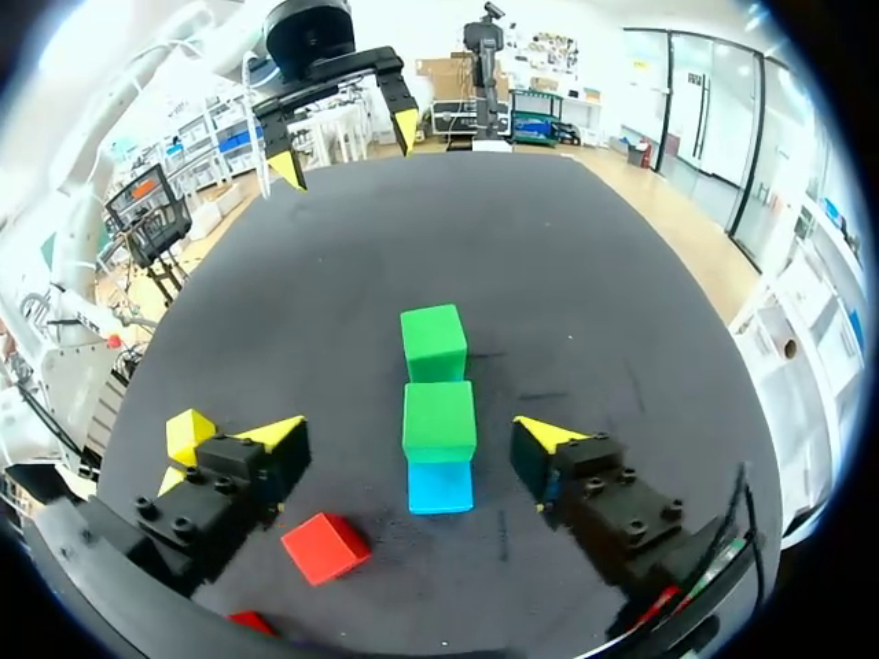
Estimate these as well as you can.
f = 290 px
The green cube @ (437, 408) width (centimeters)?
2.8 cm
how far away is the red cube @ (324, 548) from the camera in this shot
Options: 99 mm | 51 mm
99 mm
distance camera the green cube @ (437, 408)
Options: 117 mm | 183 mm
117 mm
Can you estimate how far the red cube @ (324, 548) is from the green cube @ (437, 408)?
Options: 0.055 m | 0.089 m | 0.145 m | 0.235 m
0.089 m
